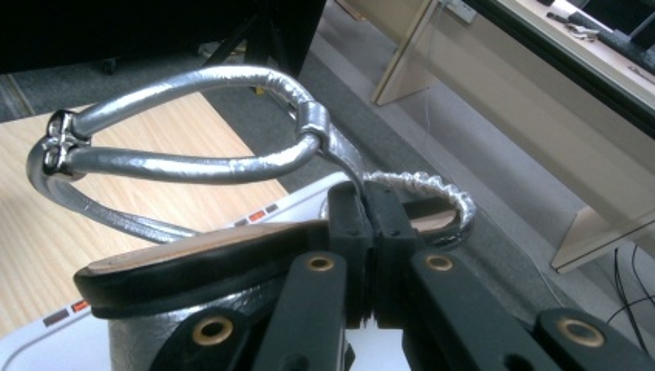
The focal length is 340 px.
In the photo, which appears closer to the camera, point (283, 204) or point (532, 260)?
point (283, 204)

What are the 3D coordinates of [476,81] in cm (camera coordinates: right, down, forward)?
(58.5, -40.6, 130.6)

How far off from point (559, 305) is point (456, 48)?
3.543ft

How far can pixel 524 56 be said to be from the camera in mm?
1156

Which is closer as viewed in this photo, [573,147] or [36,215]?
[36,215]

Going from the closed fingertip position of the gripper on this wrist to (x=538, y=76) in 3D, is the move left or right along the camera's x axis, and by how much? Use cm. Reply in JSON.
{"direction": "right", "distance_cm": 72.4}

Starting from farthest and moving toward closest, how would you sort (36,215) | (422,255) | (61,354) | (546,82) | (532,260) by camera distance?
(532,260) → (546,82) → (36,215) → (61,354) → (422,255)

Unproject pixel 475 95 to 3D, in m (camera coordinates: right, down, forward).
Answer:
(0.590, -0.359, 1.333)

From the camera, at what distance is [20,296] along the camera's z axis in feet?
1.001

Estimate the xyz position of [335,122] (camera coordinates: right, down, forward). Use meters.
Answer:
(0.040, -0.271, 1.461)

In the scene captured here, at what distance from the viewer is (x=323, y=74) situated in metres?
1.633

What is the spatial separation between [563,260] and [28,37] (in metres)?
1.999

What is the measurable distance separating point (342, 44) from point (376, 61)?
0.210 m

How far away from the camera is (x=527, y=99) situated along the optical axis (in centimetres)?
121.4

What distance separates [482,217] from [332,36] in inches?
48.61

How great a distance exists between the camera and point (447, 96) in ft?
6.198

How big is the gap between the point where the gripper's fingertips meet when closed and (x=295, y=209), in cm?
14.2

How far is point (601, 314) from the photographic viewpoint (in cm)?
135.0

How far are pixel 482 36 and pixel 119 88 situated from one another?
130.0 centimetres

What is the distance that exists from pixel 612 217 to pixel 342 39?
58.91 inches

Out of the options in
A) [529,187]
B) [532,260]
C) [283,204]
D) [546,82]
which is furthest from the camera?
[529,187]

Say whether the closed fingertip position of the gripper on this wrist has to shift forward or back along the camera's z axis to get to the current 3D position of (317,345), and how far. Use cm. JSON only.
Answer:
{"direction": "back", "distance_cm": 6.2}

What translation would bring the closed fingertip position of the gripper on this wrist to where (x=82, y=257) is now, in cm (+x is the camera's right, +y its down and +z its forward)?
(-25.7, 6.7, 22.6)

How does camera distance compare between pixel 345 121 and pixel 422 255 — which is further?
pixel 345 121

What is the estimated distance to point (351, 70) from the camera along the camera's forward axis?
1.731 metres

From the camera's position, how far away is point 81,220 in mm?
358

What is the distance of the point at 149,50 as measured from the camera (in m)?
1.185
